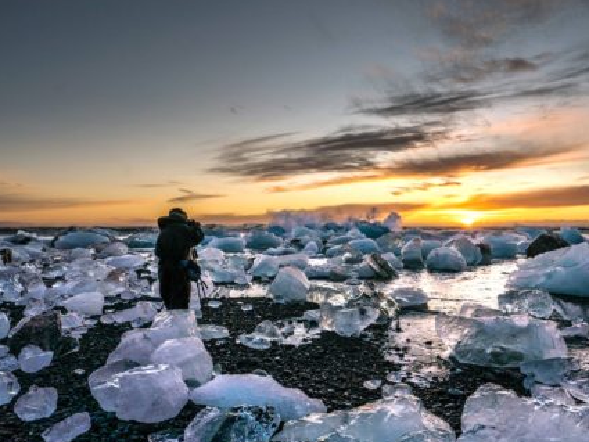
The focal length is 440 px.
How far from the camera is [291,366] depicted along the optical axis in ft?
9.87

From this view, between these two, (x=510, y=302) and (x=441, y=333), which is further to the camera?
(x=510, y=302)

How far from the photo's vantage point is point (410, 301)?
495 cm

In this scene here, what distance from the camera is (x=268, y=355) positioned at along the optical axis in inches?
130

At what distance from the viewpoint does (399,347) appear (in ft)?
10.9

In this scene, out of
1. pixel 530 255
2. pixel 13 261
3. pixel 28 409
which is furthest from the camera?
pixel 13 261

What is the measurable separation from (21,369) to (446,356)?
2.84 meters

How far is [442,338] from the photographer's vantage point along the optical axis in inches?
135

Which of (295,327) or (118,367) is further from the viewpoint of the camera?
(295,327)

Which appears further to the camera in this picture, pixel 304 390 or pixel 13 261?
pixel 13 261

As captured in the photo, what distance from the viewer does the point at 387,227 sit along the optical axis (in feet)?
61.8

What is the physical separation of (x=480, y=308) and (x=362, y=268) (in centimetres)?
428

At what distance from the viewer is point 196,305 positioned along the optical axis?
5391mm

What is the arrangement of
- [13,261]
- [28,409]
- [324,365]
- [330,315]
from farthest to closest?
[13,261] > [330,315] > [324,365] > [28,409]

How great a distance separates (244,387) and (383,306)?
215 centimetres

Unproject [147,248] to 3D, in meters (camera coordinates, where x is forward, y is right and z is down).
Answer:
(19.11, -5.78, 1.21)

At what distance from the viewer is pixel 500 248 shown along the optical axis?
11.9 meters

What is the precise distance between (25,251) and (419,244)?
11407mm

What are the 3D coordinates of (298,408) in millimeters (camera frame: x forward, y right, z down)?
(2175, 30, 944)

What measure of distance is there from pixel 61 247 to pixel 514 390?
675 inches

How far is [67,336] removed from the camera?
3.82 metres

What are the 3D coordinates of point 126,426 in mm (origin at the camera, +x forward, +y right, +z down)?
(2203, -780, 987)

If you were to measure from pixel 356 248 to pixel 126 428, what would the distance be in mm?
10274
